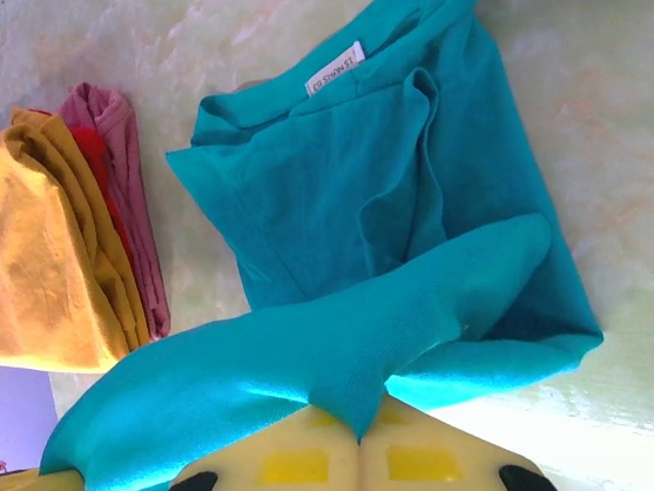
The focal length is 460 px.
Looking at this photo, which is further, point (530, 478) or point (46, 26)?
point (46, 26)

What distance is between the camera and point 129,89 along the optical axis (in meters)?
0.379

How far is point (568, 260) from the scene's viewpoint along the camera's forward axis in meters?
0.199

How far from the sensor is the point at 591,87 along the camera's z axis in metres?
0.186

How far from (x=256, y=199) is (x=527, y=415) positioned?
0.201 meters

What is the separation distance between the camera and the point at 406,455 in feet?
0.233

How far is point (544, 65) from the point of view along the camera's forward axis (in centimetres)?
19.5

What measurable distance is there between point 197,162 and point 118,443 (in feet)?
0.638

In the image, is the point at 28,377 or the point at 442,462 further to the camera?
the point at 28,377

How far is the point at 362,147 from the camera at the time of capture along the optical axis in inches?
9.80

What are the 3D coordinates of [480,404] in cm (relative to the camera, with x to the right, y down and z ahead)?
(8.3, 8.5, 24.2)

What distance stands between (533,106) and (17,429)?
71.8 cm

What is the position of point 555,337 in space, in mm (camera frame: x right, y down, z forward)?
(103, 42, 201)

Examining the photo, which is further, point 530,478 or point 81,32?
point 81,32

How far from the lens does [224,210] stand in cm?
31.5

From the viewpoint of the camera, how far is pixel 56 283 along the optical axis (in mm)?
377

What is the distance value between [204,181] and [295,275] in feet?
0.302
